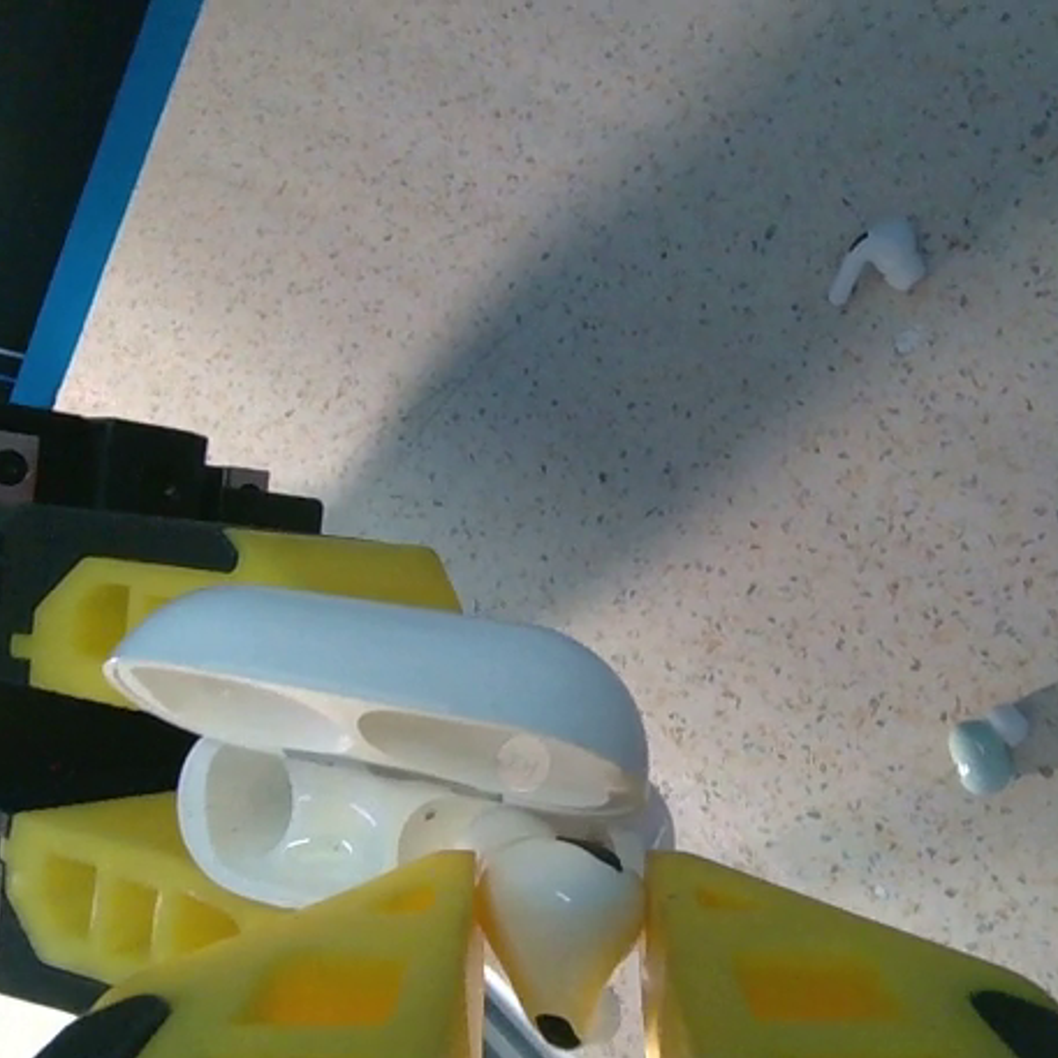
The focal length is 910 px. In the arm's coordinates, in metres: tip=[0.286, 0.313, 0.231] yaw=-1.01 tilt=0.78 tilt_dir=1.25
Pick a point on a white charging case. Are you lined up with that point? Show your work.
White charging case: at (343, 714)
Spot straight below the gripper: (563, 899)
Gap right in the image ≈ -0.015 m
Gap up in the image ≈ 0.019 m
Image right, in the arm's axes = (cos(yaw), sin(yaw)) = (cos(-1.01), sin(-1.01)) = (0.532, -0.847)
Image up, in the arm's axes = (-sin(yaw), cos(yaw)) = (0.847, 0.532)
Move = gap right · image right + gap up · image up = -0.015 · (0.532, -0.847) + 0.019 · (0.847, 0.532) = (0.008, 0.023) m
Target = tip + move = (0.286, 0.313) + (0.008, 0.023) = (0.294, 0.336) m
Length of the move = √(0.008² + 0.023²) = 0.024 m
Lined up (within 0.02 m)? 0.024 ≥ 0.02, so no
